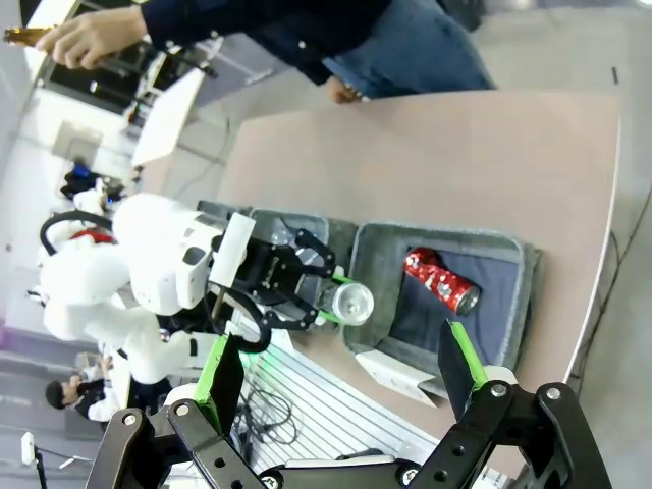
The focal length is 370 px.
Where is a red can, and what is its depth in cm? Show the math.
Position in the image: (441, 282)
Opposite edges: (431, 292), (449, 270)
Size in pixels = sqrt((449 - 431)^2 + (292 - 270)^2) = 28 px
Actual size: about 4.4 cm
Depth = focal length * actual size / size in pixels = 370 * 4.4 / 28 = 58.1 cm
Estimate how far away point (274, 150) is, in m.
1.078
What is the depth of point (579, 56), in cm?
120.4
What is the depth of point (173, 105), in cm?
217.9
